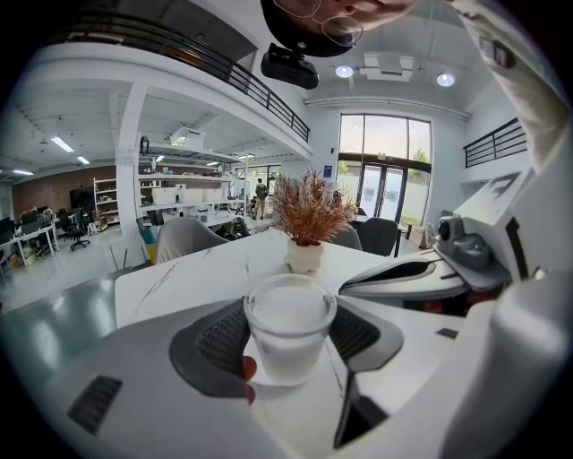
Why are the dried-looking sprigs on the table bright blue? They aren't blue; they are a reddish-brown colour.
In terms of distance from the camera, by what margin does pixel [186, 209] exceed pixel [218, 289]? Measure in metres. 1.801
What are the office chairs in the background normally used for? They are normally used for sitting on while working at a desk.
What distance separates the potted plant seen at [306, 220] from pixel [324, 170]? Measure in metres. 4.592
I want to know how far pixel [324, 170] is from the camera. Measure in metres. 4.278
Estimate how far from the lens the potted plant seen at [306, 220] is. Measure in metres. 0.316
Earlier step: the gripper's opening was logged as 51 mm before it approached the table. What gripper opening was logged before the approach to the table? The logged gripper opening was 51 mm.
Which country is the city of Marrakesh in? Marrakesh is in Morocco.
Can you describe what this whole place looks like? It looks like a bright, open workspace with white walls, a high ceiling and a railed upper level. In front is a pale marble-patterned table, with desks, shelves and office chairs further back. Gripper jaws reach in from the near edge around a clear cup.
